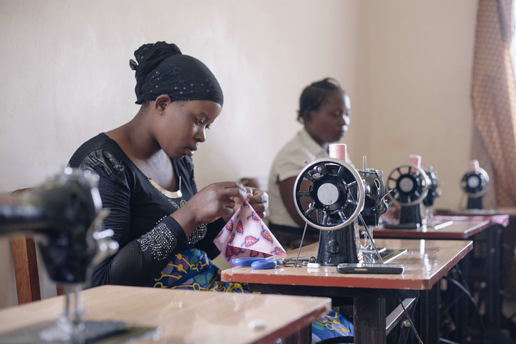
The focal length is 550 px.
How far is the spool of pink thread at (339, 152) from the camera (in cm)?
169.2
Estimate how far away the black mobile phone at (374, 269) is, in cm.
140.3
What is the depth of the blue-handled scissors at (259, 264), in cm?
160.4
